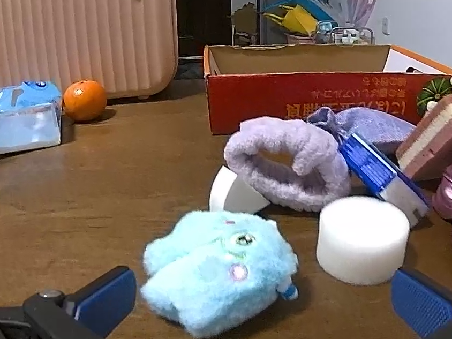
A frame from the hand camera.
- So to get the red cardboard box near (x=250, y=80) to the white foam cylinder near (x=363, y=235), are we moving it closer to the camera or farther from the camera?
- Closer.
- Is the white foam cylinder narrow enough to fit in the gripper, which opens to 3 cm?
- No.
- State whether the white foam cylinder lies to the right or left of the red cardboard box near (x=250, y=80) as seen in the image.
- Right.
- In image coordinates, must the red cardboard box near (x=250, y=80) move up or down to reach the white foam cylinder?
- Down.
